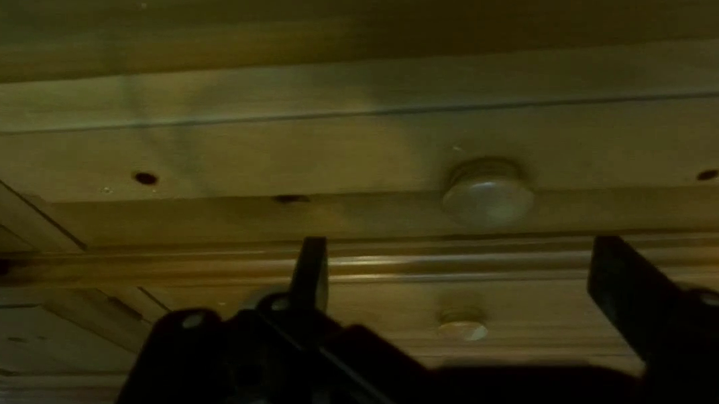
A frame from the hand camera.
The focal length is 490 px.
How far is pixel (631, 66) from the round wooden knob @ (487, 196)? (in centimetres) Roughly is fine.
As the crow flies, pixel (631, 66) to the round wooden knob @ (487, 196) is 8cm.
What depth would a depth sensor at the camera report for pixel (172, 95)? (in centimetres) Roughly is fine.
The range from the camera to pixel (172, 95) is 20cm.
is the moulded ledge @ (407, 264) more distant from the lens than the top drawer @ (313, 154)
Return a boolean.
true
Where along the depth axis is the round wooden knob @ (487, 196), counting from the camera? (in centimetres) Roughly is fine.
The depth of the round wooden knob @ (487, 196) is 23cm.
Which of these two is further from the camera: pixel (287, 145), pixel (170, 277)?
Ranking pixel (287, 145) and pixel (170, 277) by depth, the farther comes out as pixel (170, 277).
